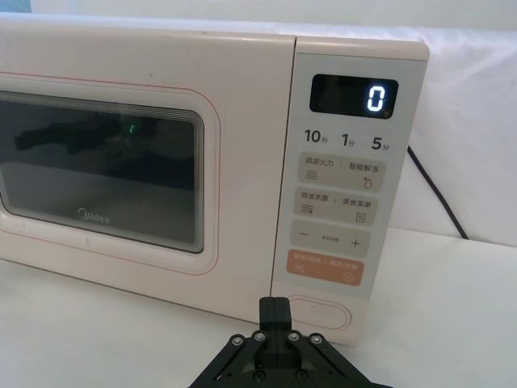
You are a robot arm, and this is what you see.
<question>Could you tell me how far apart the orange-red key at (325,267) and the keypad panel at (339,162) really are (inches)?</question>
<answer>The Euclidean distance from the orange-red key at (325,267) to the keypad panel at (339,162) measures 3.4 inches.</answer>
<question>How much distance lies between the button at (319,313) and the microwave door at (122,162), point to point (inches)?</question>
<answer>The distance of the button at (319,313) from the microwave door at (122,162) is about 8.5 inches.</answer>
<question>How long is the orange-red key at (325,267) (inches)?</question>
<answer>The physical length of the orange-red key at (325,267) comes to roughly 2.3 inches.</answer>
